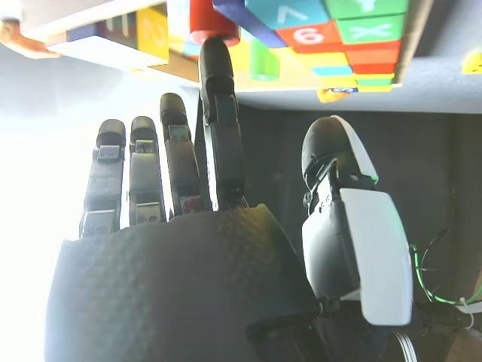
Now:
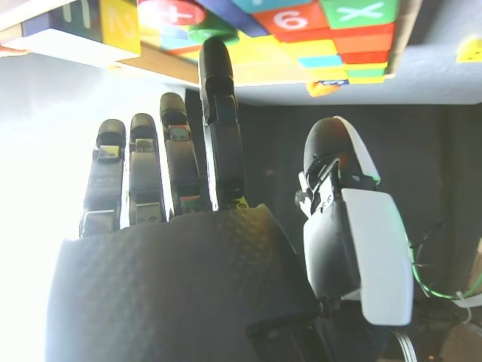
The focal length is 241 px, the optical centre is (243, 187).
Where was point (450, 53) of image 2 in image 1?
[456, 65]
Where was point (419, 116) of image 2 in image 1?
[426, 124]
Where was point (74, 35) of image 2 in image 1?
[114, 42]
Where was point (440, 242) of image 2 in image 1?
[445, 251]
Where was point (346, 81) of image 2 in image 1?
[356, 89]
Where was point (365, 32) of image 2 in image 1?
[374, 46]
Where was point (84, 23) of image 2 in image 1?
[123, 32]
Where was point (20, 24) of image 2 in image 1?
[66, 31]
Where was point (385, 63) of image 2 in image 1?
[392, 74]
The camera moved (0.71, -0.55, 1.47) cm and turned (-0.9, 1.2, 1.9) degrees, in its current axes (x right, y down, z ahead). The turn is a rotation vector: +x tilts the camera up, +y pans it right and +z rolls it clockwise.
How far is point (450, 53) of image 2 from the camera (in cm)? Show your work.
Match in image 1: (456, 65)
Lens distortion: too large to triangulate
Estimated depth ≈ 23.4 cm
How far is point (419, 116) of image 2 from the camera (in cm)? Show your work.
Match in image 1: (426, 124)
Lens distortion: too large to triangulate
Estimated depth ≈ 69.5 cm
